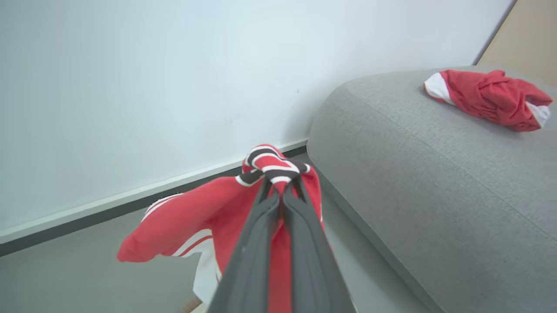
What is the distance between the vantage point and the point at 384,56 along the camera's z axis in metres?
0.691

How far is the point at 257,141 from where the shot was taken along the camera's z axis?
2.044 feet

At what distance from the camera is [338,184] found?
0.518 meters

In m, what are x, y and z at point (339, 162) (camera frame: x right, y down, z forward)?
(0.146, 0.028, 0.500)

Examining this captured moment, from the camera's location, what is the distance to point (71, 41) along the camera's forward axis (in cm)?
28.3

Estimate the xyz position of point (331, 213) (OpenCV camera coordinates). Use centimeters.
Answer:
(15.2, 17.5, 59.5)

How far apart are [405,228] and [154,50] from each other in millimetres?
546

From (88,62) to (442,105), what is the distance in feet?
2.069

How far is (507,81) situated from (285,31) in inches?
16.81

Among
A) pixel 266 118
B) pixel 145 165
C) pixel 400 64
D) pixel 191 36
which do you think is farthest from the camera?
pixel 400 64

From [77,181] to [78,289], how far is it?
8.19 inches

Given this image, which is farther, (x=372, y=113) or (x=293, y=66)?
(x=293, y=66)

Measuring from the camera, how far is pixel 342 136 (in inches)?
18.91

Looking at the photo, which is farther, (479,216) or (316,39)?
(316,39)

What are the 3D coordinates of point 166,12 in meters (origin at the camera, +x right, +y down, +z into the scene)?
(-0.174, -0.218, 0.324)

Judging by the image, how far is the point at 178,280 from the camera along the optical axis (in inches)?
16.67

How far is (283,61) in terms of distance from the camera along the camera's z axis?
50.0 cm

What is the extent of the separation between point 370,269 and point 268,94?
1.611ft

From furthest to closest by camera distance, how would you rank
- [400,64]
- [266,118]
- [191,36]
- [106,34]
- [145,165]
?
[400,64]
[266,118]
[145,165]
[191,36]
[106,34]

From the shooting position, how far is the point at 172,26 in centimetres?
34.0

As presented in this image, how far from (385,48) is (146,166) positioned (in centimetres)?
76.3

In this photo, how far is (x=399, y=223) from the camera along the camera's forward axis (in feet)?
1.312
